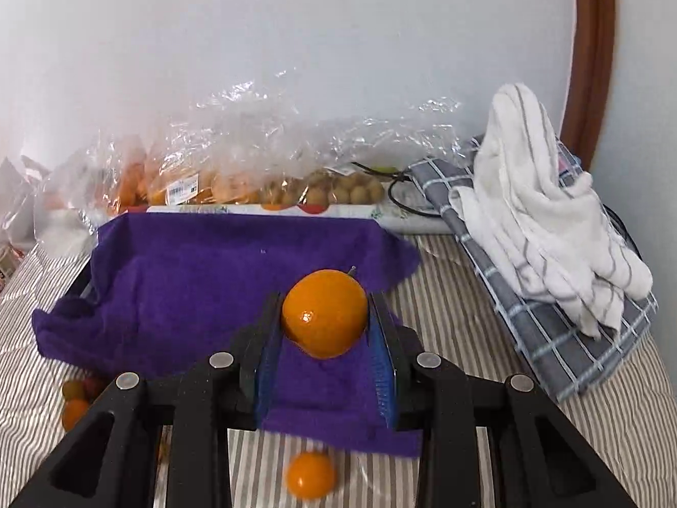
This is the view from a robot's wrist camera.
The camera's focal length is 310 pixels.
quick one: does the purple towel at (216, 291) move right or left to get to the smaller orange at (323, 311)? right
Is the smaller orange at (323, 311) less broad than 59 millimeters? yes
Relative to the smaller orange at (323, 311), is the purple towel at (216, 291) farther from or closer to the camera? farther
